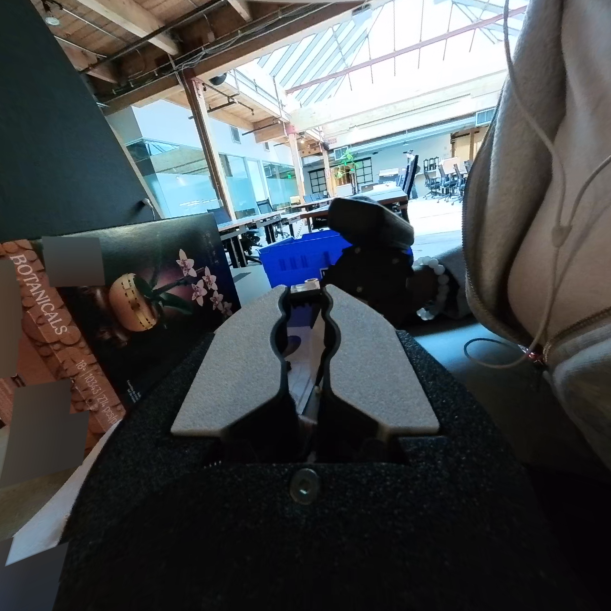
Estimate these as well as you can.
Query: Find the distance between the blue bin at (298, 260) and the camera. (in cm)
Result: It's about 50.7 centimeters away.
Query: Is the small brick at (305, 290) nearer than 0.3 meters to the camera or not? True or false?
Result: true
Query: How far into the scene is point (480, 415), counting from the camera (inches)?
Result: 2.6 inches from the camera.
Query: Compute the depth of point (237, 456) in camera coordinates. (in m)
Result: Depth: 0.058 meters.
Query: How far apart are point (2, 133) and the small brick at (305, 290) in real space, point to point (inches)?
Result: Approximately 16.7 inches.
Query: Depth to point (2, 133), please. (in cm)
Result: Roughly 29.5 centimeters from the viewpoint.
